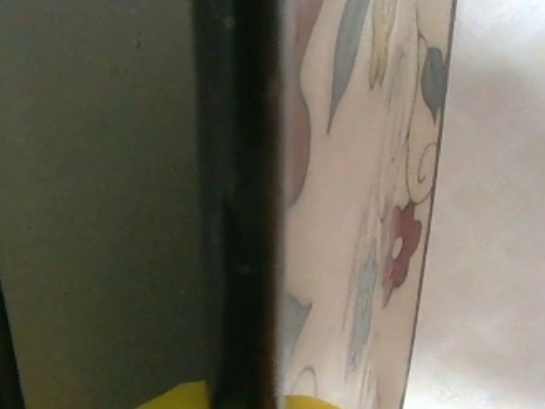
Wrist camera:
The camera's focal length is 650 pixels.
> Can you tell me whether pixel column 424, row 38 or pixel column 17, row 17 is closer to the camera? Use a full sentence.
Between pixel column 424, row 38 and pixel column 17, row 17, the one that comes first in depth is pixel column 17, row 17.
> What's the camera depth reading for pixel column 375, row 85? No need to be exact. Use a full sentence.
Measured from the camera, pixel column 375, row 85 is 16 cm away.
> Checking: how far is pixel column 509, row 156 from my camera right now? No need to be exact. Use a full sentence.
The camera is separated from pixel column 509, row 156 by 40 cm.
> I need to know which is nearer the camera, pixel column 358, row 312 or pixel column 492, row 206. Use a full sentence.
In this photo, of pixel column 358, row 312 and pixel column 492, row 206, the one closer to the camera is pixel column 358, row 312.
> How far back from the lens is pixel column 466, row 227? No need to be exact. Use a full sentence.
The photo places pixel column 466, row 227 at a depth of 43 cm.
